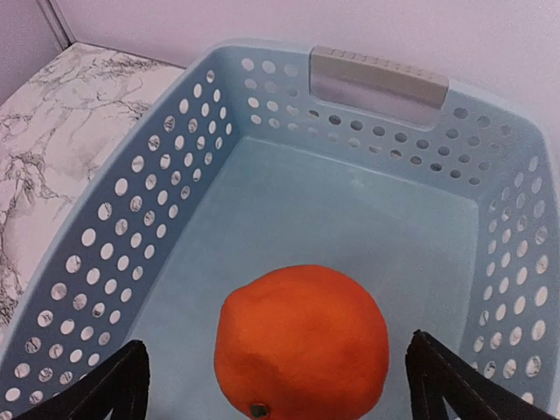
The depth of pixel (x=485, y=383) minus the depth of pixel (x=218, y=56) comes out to -11.9 centimetres.
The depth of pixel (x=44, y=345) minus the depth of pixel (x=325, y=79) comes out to -6.3 centimetres.
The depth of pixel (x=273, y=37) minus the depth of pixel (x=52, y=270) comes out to 11.7 centimetres.
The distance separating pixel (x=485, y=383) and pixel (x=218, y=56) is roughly 20.6 centimetres.
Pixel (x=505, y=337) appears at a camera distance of 10.2 centimetres.
